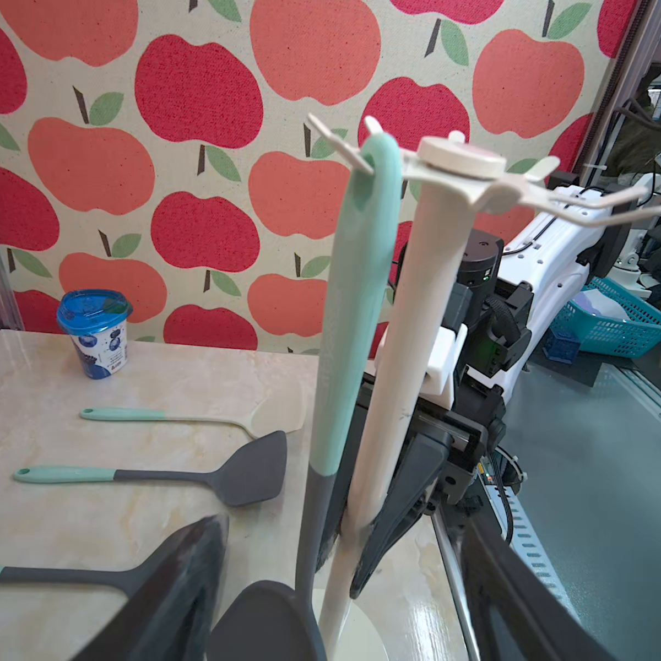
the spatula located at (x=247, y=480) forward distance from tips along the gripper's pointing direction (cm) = 25.6
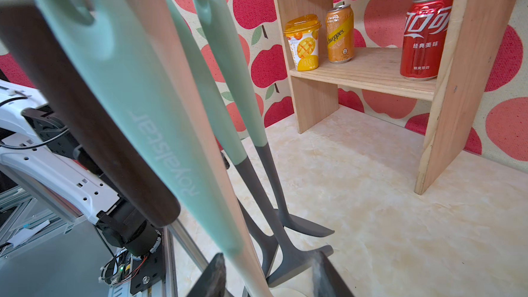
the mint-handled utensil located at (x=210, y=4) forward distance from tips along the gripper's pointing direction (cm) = 4.9
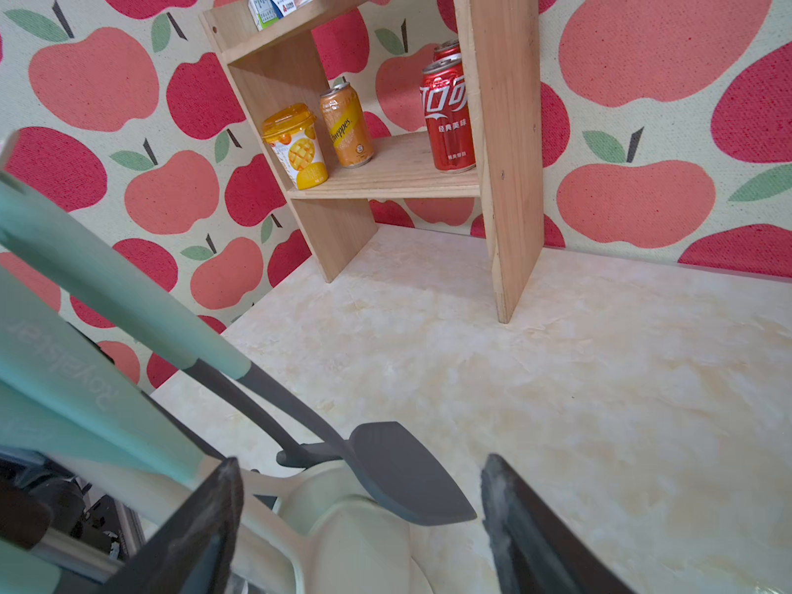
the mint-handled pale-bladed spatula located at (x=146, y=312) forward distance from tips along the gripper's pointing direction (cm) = 4.8
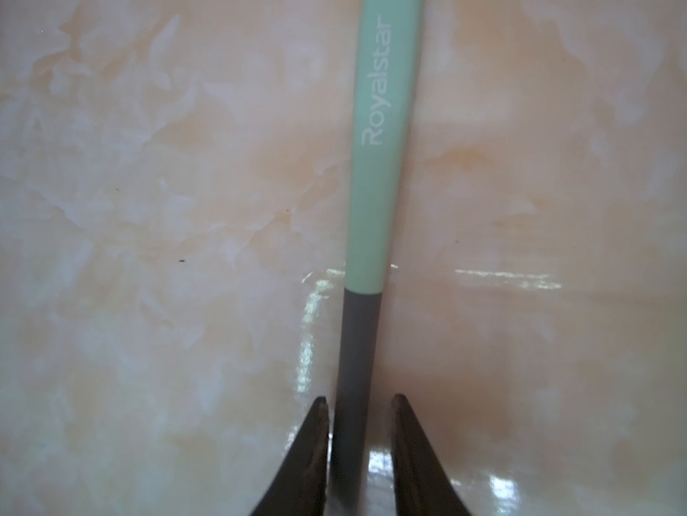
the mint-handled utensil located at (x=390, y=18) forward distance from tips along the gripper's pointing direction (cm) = 4.2
